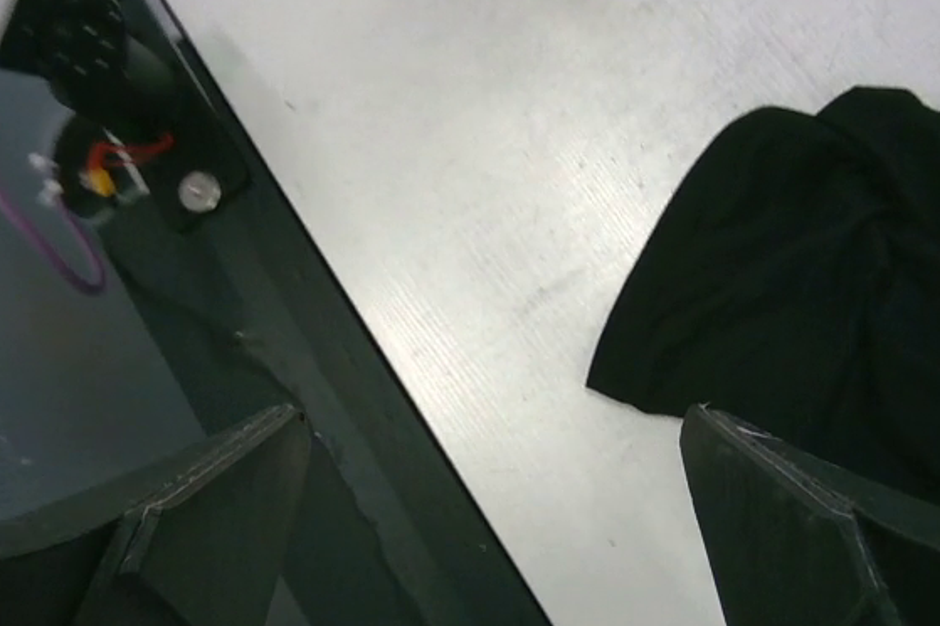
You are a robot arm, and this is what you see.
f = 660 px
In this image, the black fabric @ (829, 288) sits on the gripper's right.
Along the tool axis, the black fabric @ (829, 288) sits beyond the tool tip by 17 centimeters.
